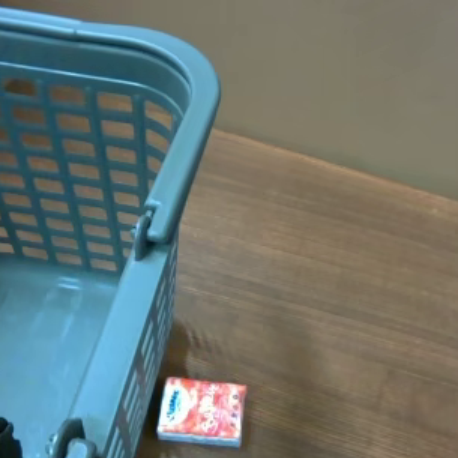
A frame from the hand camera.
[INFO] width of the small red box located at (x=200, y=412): 7.1 cm.
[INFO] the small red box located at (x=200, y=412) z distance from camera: 42.7 cm.
